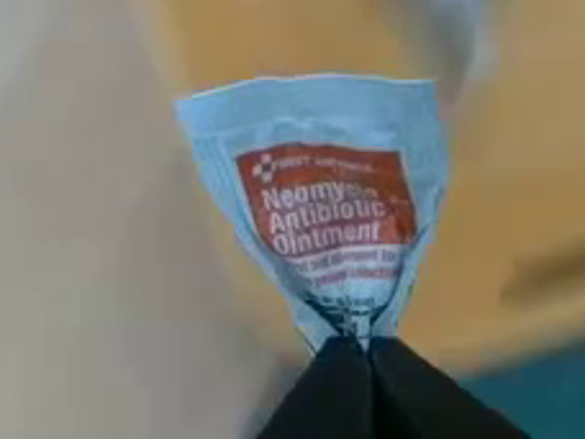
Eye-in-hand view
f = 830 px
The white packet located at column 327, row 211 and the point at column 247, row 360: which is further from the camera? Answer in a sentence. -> The point at column 247, row 360 is the farther one.
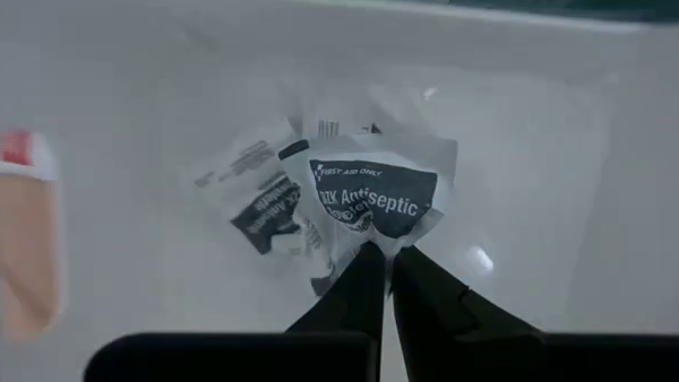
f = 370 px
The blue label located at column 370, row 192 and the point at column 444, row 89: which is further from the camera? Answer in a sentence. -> The point at column 444, row 89 is the farther one.
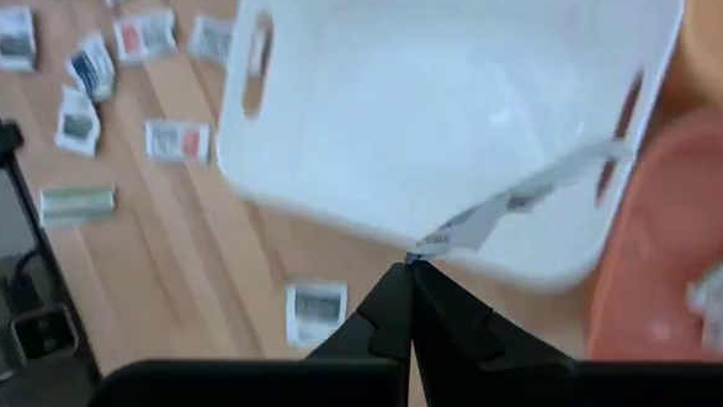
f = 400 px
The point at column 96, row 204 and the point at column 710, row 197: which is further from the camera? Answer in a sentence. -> The point at column 96, row 204 is the farther one.
